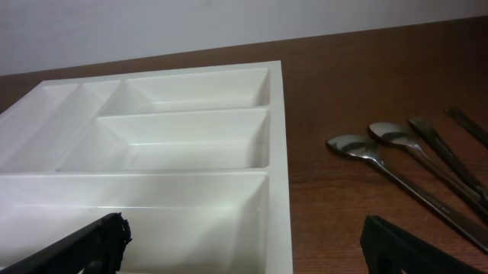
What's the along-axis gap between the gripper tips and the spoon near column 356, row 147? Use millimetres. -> 197 millimetres.
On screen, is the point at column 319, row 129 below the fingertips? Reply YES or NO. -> NO.
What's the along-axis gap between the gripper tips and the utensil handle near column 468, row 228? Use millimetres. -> 95 millimetres.
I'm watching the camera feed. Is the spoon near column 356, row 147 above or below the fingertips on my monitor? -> Above.
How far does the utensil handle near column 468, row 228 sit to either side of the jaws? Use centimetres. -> 20.2 centimetres to the right.
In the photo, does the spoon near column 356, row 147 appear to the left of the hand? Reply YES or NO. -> NO.
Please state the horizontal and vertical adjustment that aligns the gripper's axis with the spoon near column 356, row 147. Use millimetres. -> 139 millimetres to the right; 66 millimetres down.
